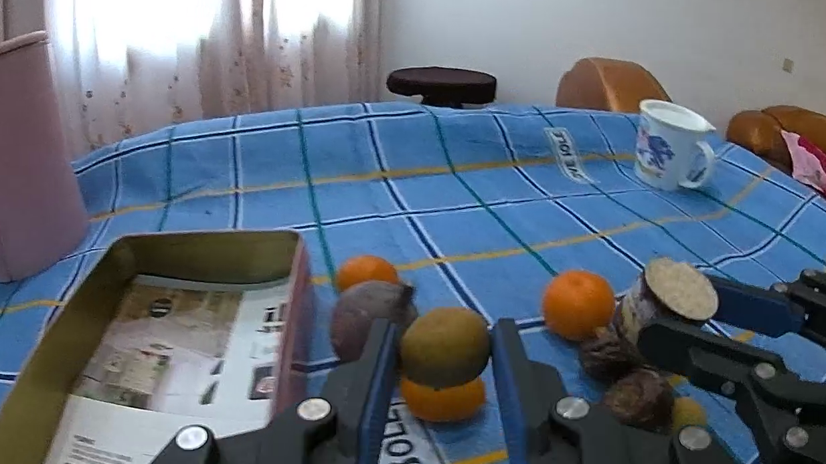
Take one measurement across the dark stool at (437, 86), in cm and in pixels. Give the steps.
True size: about 57.9 cm
Edges: (387, 82), (495, 91)
Apparent size = sqrt((495 - 387)^2 + (91 - 82)^2) = 108 px
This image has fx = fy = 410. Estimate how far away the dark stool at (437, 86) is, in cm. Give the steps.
Distance = focal length * true size / apparent size = 410 * 57.9 / 108 = 219.8 cm
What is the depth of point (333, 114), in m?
0.446
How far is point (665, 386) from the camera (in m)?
0.167
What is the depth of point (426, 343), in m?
0.116
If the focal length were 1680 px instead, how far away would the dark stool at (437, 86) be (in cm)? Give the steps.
Distance = focal length * true size / apparent size = 1680 * 57.9 / 108 = 900.7 cm
